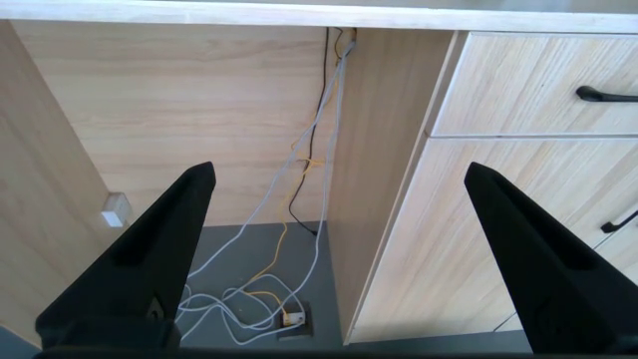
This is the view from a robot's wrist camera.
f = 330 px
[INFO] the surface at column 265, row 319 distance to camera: 103.4 centimeters
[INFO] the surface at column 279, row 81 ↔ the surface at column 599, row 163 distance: 66.1 centimeters
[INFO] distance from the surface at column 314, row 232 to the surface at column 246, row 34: 70.0 centimeters
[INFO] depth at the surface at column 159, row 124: 90.9 centimeters
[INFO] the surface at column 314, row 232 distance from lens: 121.7 centimeters
